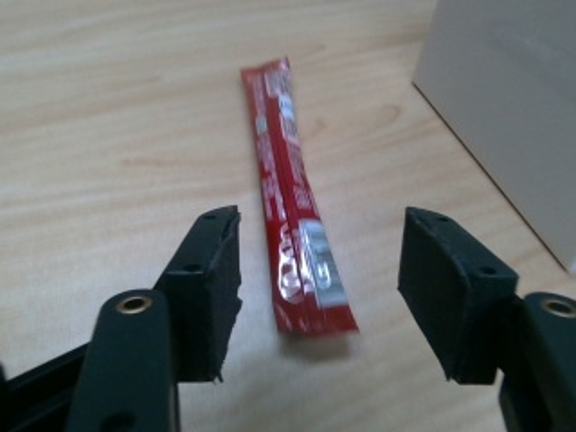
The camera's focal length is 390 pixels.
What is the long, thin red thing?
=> A stick-shaped packet.
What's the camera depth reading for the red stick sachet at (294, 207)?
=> Around 15.5 cm
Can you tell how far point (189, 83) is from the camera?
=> Around 21.3 cm
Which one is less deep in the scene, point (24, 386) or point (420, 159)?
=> Point (24, 386)
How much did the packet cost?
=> Can't tell from the photo.
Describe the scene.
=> A slim red packet lies on a light wood-grain surface between two dark gripper fingers. Part of a plain, pale grey box-like object is visible at the upper right.
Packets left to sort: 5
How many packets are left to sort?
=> 5 packets
